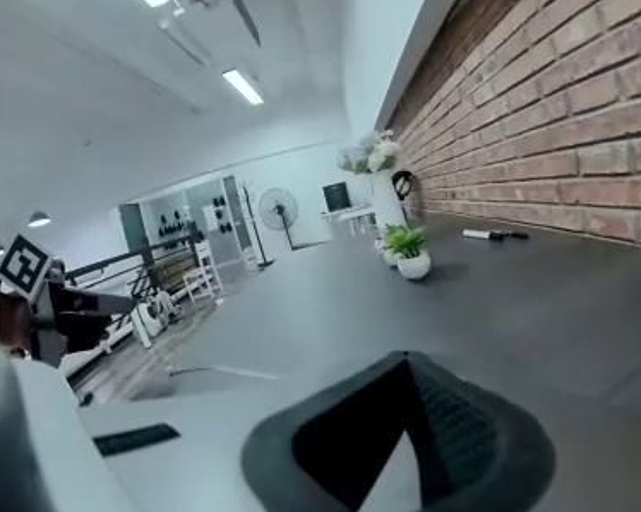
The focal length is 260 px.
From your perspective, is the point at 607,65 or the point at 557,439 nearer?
the point at 557,439

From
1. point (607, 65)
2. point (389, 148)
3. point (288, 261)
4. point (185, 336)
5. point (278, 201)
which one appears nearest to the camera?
point (607, 65)

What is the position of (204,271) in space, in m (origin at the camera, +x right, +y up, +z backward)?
(-1.906, -0.268, -4.389)

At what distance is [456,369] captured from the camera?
0.680ft

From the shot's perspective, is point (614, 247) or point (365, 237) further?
point (365, 237)

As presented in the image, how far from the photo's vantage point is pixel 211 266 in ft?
14.904

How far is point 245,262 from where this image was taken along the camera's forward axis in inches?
216.62

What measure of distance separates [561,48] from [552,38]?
0.031 m

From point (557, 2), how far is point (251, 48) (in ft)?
10.986

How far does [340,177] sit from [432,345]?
4.835m

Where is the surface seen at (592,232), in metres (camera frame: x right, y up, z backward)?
(0.490, 0.032, -0.305)

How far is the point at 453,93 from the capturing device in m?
0.701

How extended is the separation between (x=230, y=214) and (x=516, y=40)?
5.406m

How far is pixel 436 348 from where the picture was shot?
248 millimetres

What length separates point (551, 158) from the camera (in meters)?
0.366

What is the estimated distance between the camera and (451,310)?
0.997ft

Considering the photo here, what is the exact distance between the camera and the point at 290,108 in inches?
183.55

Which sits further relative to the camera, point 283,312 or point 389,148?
point 389,148

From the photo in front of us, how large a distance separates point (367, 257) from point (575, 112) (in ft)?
1.976

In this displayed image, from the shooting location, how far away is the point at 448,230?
2.450ft

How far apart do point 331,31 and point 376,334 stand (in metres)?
3.735

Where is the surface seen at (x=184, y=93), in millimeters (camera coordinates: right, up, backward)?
(-2413, 2542, -3846)

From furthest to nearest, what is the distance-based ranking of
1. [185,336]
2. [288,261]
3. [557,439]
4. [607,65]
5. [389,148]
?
1. [185,336]
2. [288,261]
3. [389,148]
4. [607,65]
5. [557,439]
